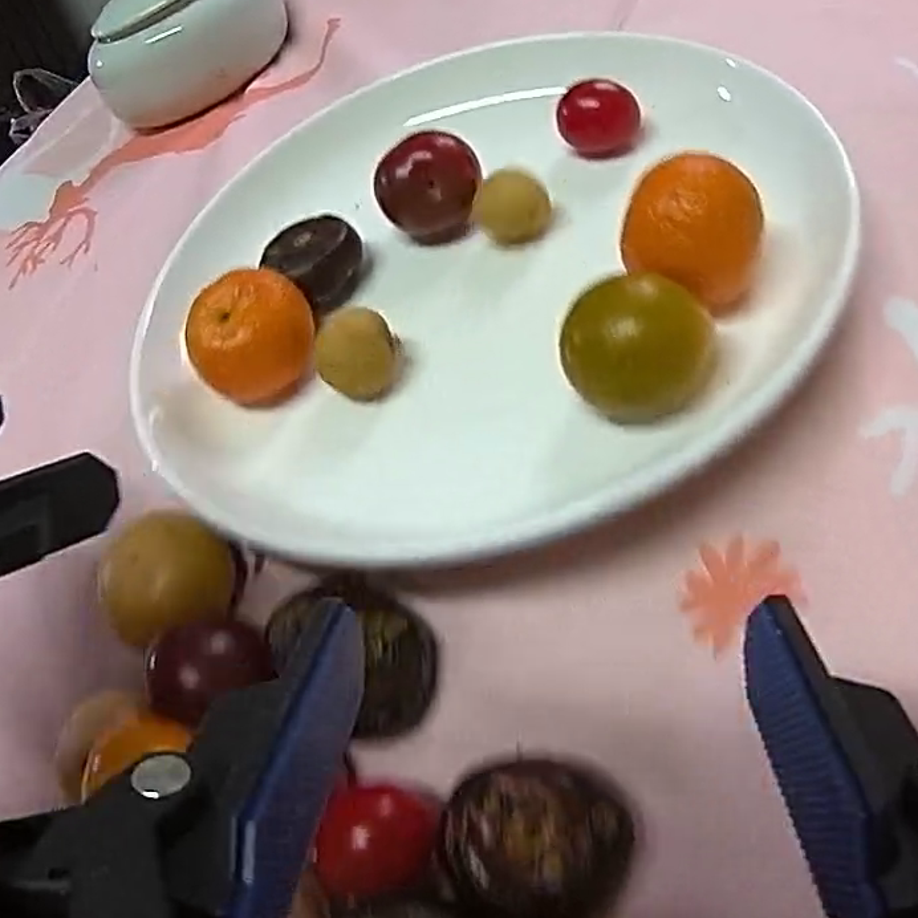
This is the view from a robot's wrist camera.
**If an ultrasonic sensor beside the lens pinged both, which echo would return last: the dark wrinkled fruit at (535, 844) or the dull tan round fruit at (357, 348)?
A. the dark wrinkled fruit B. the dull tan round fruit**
B

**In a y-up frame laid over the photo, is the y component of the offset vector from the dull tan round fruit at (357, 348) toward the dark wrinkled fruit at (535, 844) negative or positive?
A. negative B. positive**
A

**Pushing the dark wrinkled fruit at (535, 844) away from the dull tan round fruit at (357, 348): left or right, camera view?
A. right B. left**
A

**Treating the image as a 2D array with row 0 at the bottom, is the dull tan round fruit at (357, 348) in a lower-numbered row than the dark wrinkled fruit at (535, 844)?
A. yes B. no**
B

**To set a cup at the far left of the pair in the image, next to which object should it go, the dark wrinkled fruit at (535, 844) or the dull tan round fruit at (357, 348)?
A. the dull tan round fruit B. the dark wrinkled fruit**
A

